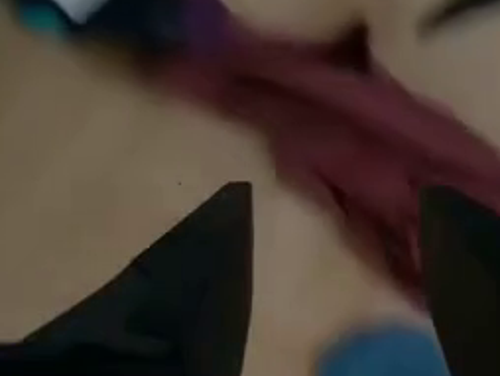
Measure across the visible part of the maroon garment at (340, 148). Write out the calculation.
True size ~ 9.1 cm
Endpoints: (303, 192), (397, 85)
Size in pixels = sqrt((397 - 303)**2 + (192 - 85)**2) = 142 px
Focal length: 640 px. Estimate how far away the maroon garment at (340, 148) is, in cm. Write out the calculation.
Depth = focal length * true size / size in pixels = 640 * 9.1 / 142 = 41.0 cm
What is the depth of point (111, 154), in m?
0.394
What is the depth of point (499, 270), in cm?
7.5
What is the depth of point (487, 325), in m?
0.079
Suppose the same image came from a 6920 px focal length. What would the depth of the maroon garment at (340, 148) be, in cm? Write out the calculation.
Depth = focal length * true size / size in pixels = 6920 * 9.1 / 142 = 443.5 cm
